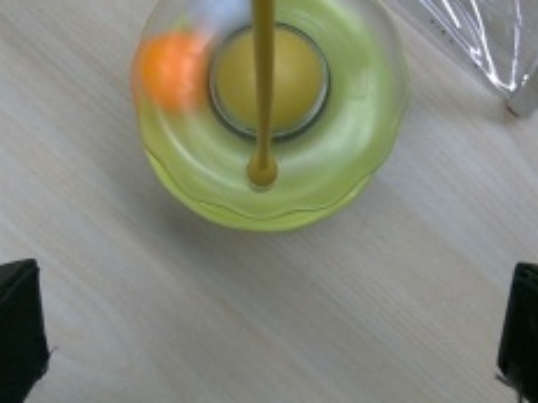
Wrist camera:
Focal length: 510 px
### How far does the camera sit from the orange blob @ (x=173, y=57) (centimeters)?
That's 15.2 cm.

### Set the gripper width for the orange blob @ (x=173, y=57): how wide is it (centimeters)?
Close to 2.1 cm.

